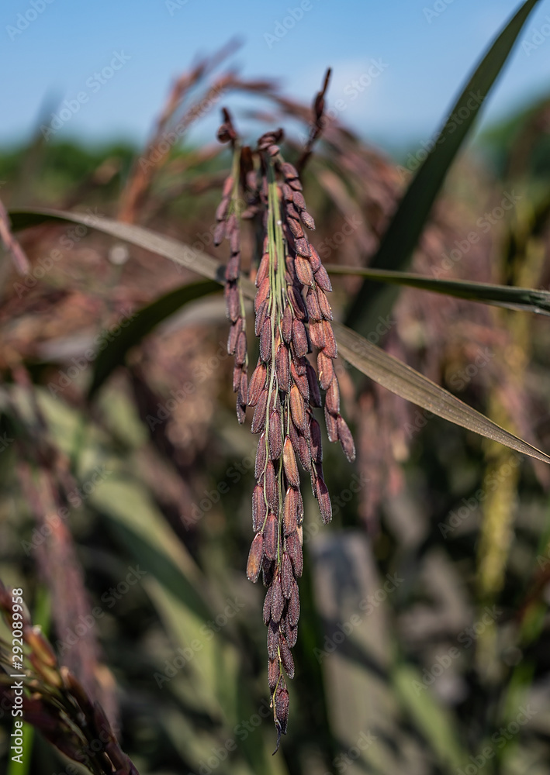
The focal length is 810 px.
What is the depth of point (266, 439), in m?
0.166
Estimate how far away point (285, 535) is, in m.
0.162
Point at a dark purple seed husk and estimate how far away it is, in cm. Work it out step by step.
Position in the image: (281, 707)
Opposite edges: (281, 682), (283, 734)
Size in the image = sqrt((283 - 281)^2 + (734 - 682)^2) = 52 px
Actual size: about 1.0 cm
Depth = focal length * actual size / size in the image = 810 * 1.0 / 52 = 15.6 cm
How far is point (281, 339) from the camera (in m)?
0.171
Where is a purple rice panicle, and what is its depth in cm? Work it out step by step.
Position in the image: (283, 399)
Opposite edges: (278, 129), (278, 743)
Size in the image = 743 - 129 = 614 px
Actual size: about 12.8 cm
Depth = focal length * actual size / size in the image = 810 * 12.8 / 614 = 16.9 cm
